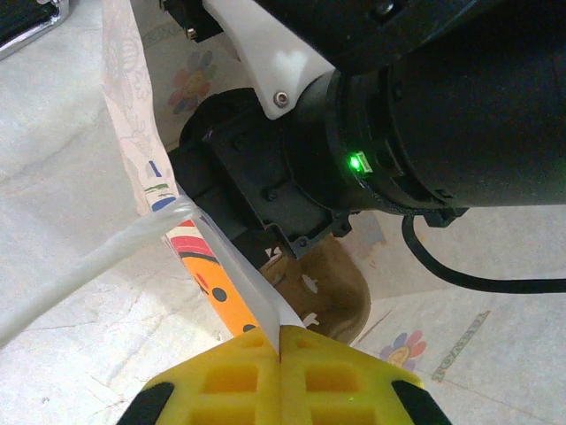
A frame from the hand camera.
Query: The point at (x=39, y=261): more than 50 cm from the lens or not? Answer yes or no.
Result: no
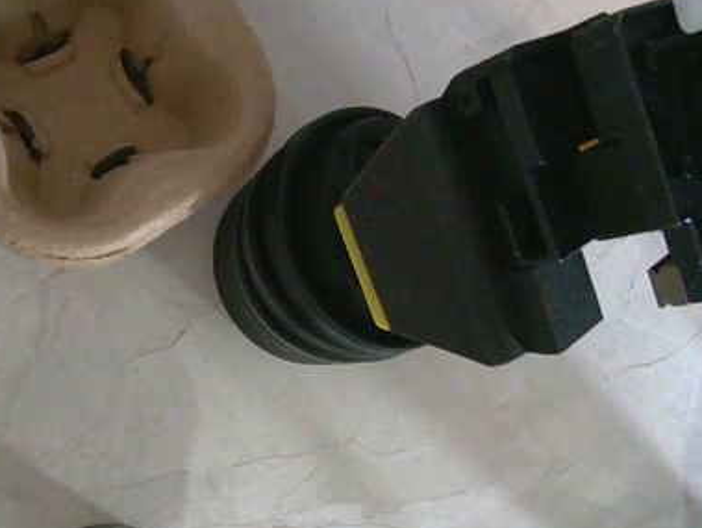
Query: The point at (x=597, y=440): more than 20 cm from the lens or not? Answer yes or no.
Result: yes
